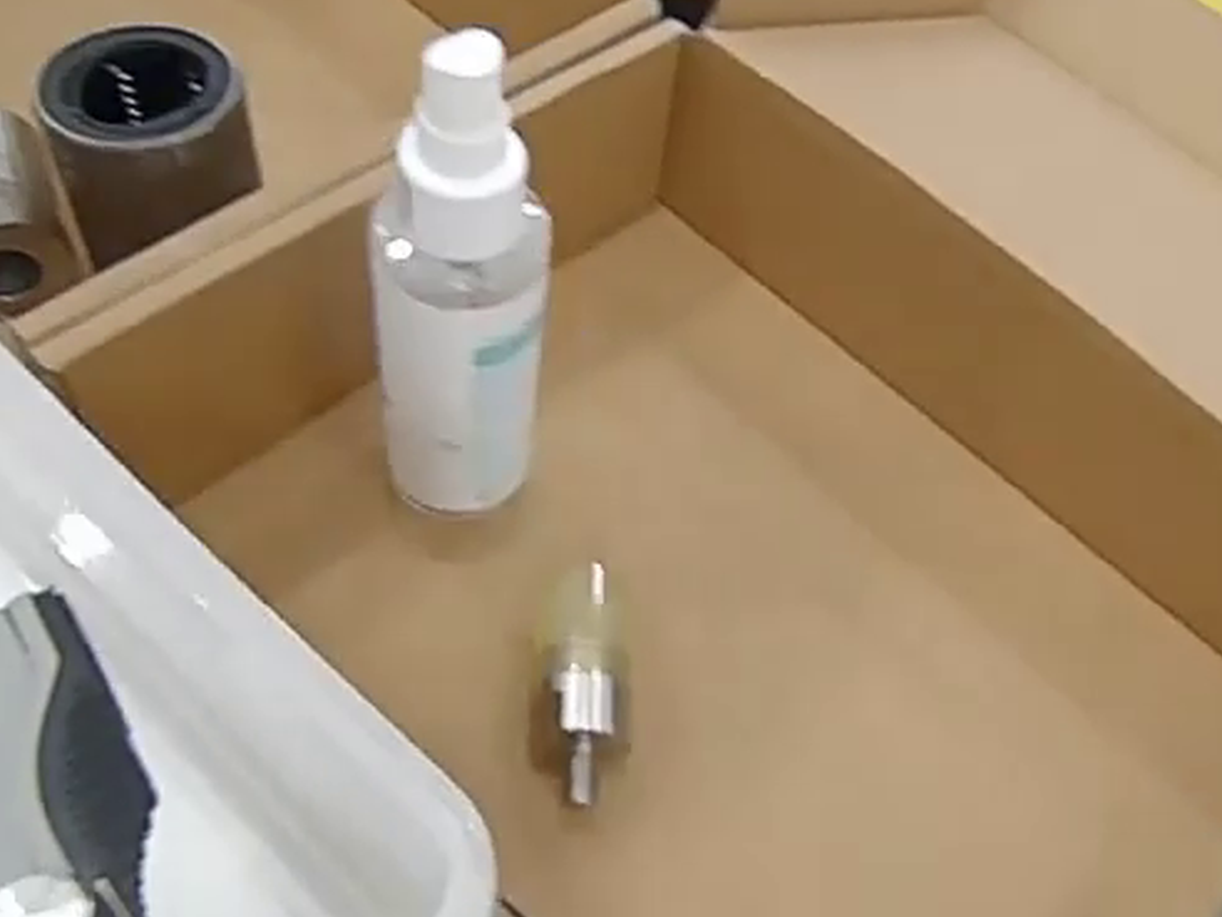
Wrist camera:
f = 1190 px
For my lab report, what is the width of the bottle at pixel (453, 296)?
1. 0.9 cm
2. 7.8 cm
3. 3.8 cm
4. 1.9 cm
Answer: 3
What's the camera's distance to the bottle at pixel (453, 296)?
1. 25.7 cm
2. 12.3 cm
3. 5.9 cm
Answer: 1
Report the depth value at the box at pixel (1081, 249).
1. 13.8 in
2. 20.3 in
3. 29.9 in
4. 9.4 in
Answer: 1
